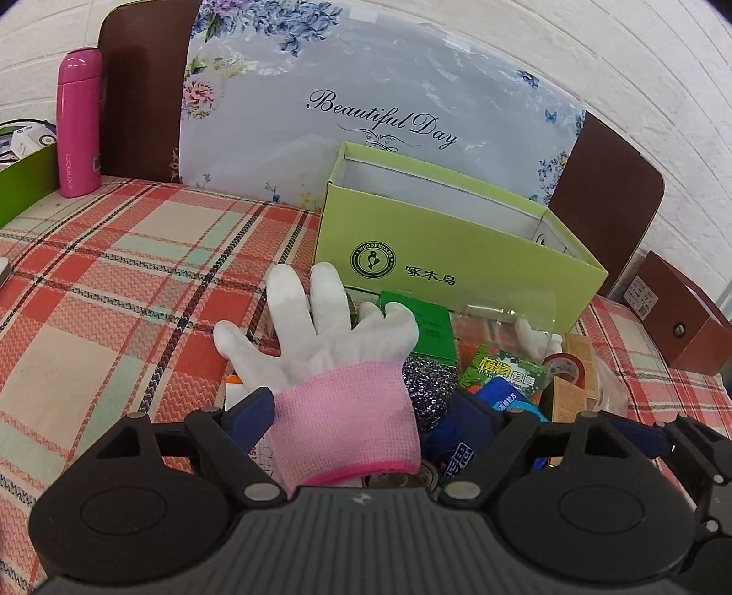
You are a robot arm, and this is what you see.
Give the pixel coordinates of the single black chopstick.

I can't answer that: there isn't a single black chopstick in the photo.

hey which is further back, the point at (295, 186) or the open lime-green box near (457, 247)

the point at (295, 186)

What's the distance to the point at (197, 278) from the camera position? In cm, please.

around 25.2 centimetres

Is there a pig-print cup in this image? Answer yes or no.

no

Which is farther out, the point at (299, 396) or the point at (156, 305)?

the point at (156, 305)

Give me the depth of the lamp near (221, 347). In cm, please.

No lamp in view, so I can't say.

